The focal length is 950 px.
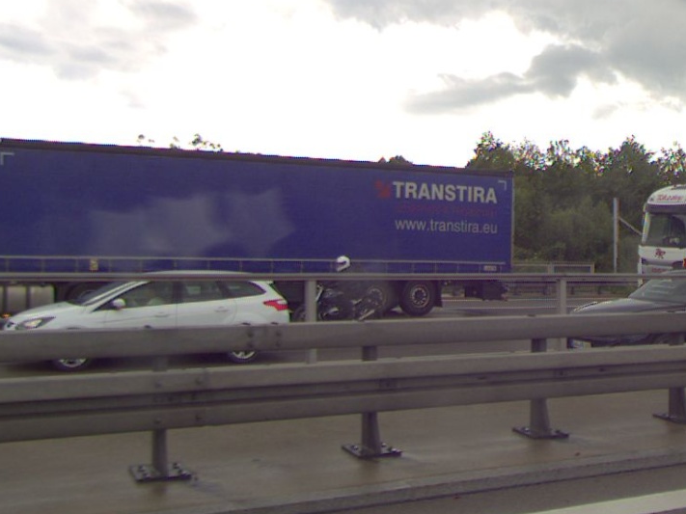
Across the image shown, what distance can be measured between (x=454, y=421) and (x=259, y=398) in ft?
5.56

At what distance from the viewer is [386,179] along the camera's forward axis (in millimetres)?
25438

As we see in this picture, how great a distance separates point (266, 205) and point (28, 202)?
17.5ft

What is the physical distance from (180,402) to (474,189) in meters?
21.7

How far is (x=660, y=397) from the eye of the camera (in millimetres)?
7579

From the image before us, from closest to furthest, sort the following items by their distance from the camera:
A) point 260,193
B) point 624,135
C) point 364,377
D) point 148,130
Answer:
point 364,377, point 260,193, point 148,130, point 624,135

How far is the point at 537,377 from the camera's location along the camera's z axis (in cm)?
641

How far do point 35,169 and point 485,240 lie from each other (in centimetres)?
1174

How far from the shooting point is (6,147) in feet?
71.6

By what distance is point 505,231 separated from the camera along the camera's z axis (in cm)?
2695

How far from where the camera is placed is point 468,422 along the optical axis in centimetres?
667

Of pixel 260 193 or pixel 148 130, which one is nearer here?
pixel 260 193

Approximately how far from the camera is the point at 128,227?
2293cm

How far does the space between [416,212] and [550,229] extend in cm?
2111

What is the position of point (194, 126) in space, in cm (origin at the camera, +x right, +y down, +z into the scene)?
(-985, -856, 6690)

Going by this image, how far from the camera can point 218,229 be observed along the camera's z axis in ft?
77.5

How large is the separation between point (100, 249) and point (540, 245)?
25.4 meters

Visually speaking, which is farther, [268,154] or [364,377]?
[268,154]

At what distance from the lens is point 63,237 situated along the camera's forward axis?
2237 cm

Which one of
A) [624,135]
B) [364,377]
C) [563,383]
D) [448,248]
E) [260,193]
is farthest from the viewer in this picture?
[624,135]

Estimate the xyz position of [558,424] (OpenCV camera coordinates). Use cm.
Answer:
(153, 115, 663)

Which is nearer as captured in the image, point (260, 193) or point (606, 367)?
point (606, 367)

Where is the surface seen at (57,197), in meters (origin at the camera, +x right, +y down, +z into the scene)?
(-6.23, -1.29, 22.30)
